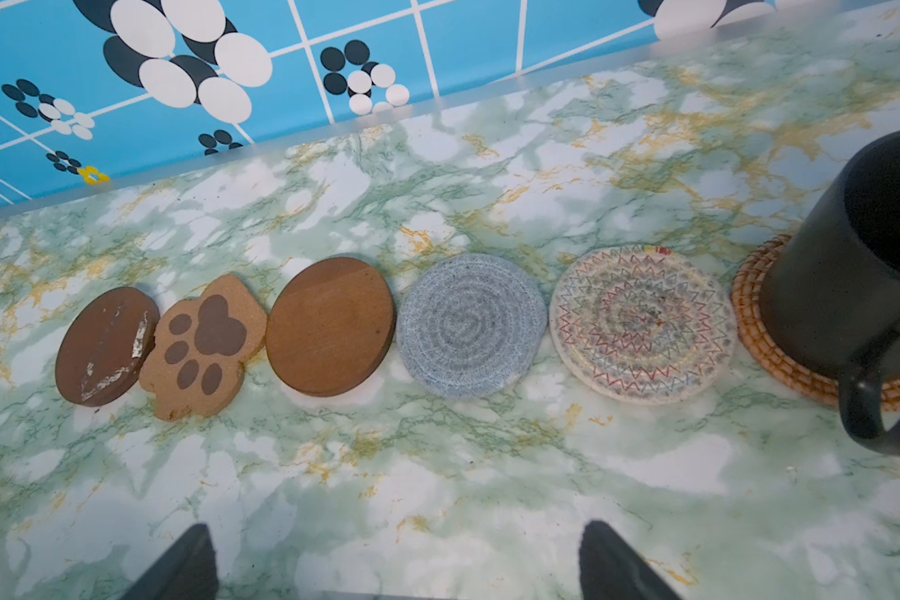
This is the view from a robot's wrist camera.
Prompt: fingertips to the left of the rattan coaster seen at (789, 372)?
Response: Yes.

Prompt: Is the claw hovering to the left of the black mug seen at (888, 284)?
Response: Yes.

Prompt: Is 0.2 metres forward too short, in the sense that the gripper's fingertips would stop short of the black mug seen at (888, 284)?
Response: No.

Prompt: do the fingertips overshoot the rattan coaster seen at (789, 372) when the gripper goes 0.3 metres forward?
Response: Yes.

